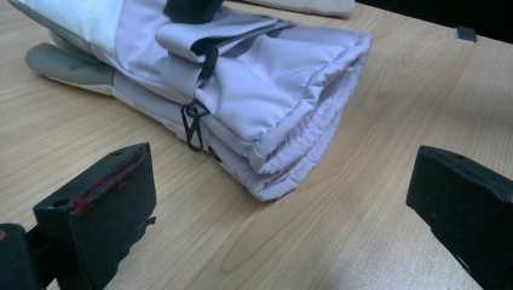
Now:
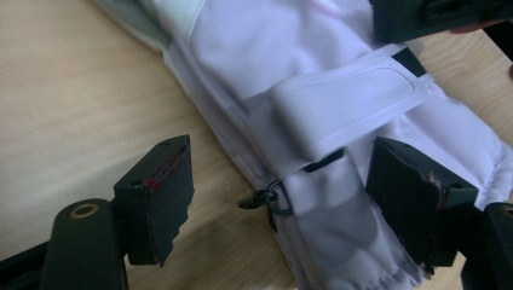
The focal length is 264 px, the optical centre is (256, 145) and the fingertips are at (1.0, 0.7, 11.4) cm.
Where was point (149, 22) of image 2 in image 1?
[97, 70]
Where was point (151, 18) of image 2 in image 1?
[97, 64]
